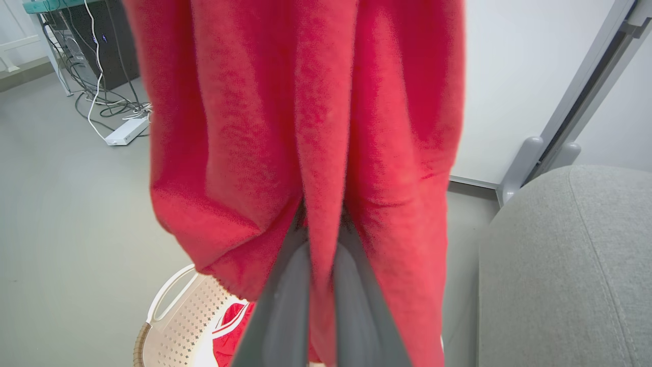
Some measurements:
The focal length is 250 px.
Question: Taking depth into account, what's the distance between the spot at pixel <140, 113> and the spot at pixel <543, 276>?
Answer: 157.8 centimetres

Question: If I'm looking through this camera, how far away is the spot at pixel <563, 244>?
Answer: 27.5 centimetres

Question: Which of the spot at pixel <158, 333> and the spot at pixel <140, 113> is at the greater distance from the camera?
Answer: the spot at pixel <140, 113>

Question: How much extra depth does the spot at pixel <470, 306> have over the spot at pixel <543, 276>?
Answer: 24.5 centimetres

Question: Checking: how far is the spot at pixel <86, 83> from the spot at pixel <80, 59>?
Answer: 14.8 centimetres

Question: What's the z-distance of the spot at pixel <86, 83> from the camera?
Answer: 145.4 centimetres

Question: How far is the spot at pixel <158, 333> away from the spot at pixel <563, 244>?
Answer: 57.6 centimetres

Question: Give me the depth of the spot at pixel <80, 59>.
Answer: 135.7 centimetres

